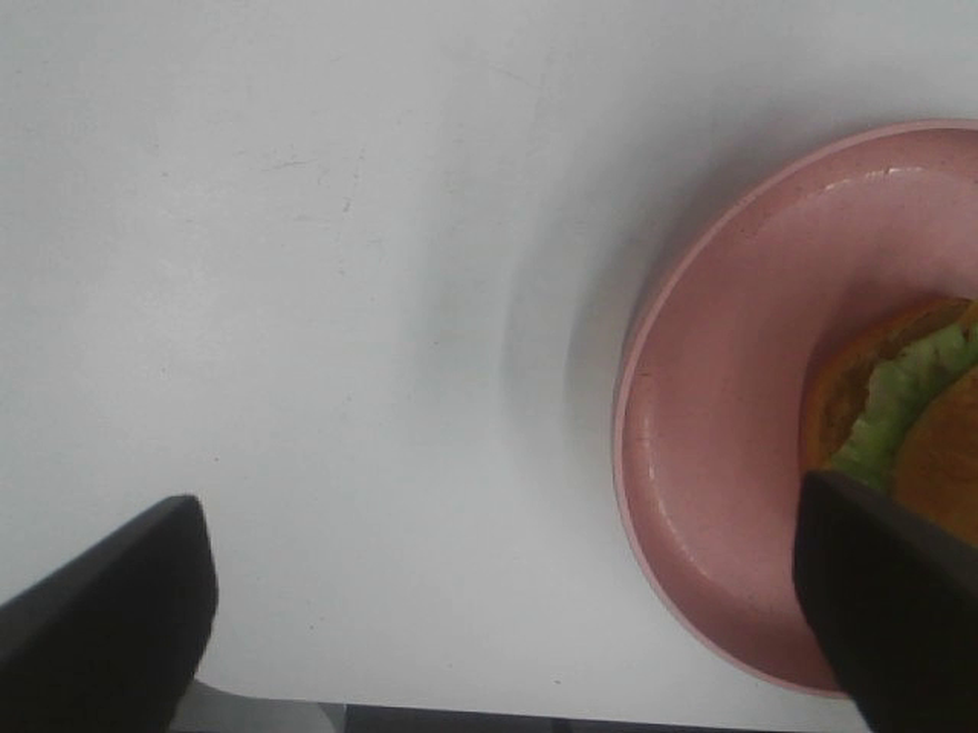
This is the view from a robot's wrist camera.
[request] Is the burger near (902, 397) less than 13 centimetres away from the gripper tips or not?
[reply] no
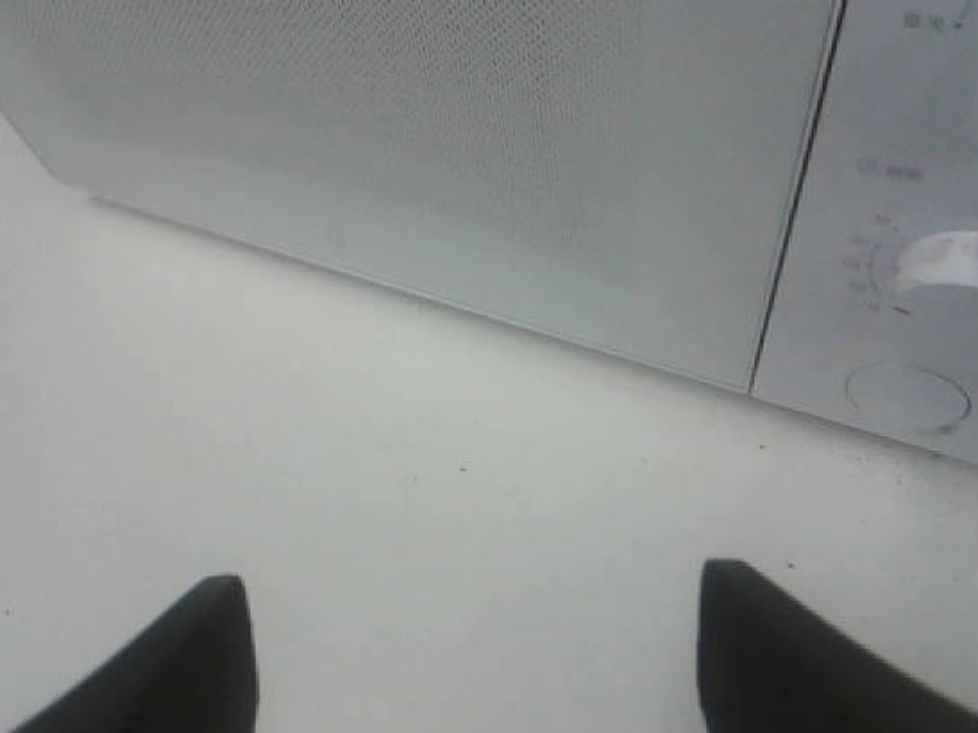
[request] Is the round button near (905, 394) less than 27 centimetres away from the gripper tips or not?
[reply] yes
